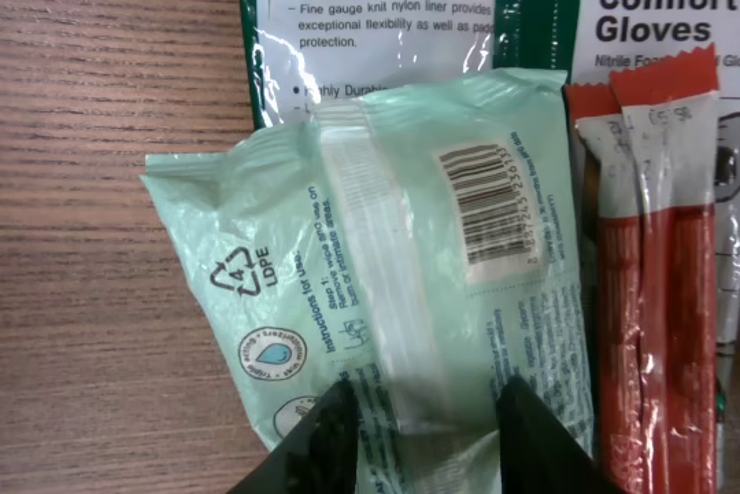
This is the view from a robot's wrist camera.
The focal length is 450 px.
Moving the barcode only sideways to close the gap with the package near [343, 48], does it go left or right?
Left
If I drag the barcode straight away from the package, which way does it move in the image, right or left?
Right
Starting a slow upward pan at the bottom of the picture, which would a viewer see before the other: the package or the green packet near [373, 235]?
The green packet
Discarding the one that sits higher in the picture, which of the green packet near [373, 235] or the package is kept?
The green packet
